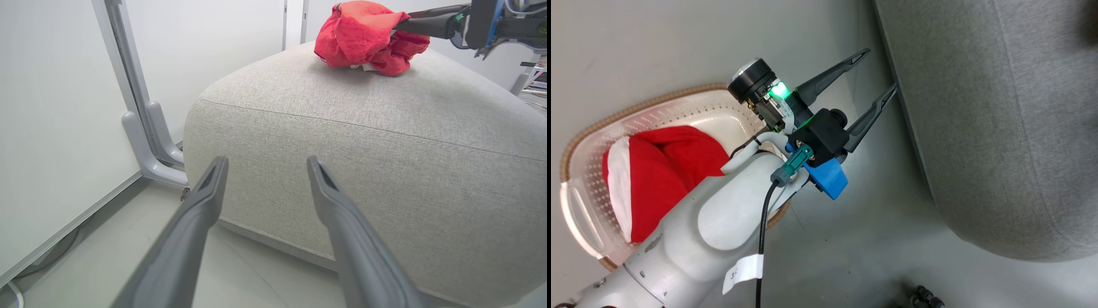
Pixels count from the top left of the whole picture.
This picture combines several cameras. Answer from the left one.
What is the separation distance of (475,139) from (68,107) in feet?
2.060

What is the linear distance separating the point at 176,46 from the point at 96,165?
1.245 ft

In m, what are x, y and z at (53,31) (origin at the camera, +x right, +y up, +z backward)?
(-0.380, 0.199, -0.332)

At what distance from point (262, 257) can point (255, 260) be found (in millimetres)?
15

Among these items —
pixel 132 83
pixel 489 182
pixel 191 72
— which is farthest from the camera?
pixel 191 72

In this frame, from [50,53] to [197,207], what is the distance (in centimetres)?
47.9

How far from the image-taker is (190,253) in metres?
0.066

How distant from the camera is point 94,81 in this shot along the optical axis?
0.416 metres

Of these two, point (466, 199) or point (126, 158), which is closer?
point (466, 199)

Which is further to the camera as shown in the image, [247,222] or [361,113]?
[247,222]

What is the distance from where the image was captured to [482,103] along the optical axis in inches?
9.71

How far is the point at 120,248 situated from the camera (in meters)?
0.453

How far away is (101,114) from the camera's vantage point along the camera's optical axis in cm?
44.1

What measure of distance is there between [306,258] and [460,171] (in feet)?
0.906

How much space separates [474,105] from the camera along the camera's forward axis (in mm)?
241

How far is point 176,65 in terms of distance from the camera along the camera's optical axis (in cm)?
60.8

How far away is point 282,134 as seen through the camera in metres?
0.268

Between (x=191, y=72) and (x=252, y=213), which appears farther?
(x=191, y=72)

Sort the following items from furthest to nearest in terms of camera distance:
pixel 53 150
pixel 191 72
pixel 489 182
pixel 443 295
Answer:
pixel 191 72, pixel 53 150, pixel 443 295, pixel 489 182

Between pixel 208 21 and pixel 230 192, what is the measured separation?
24.51 inches

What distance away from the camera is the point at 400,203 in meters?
0.234

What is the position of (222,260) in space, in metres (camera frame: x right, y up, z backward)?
(-0.109, -0.242, -0.440)

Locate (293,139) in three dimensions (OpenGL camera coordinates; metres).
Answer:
(0.025, 0.009, -0.263)
